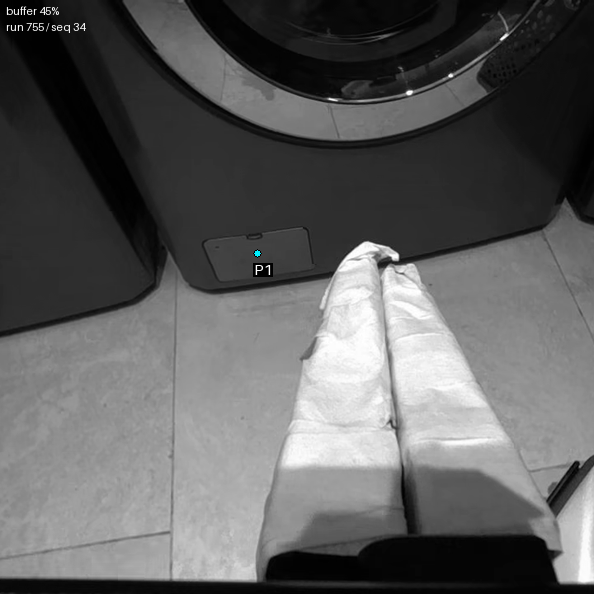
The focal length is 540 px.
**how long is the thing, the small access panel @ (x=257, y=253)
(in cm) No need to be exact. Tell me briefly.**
I make the small access panel @ (x=257, y=253) about 16 cm.

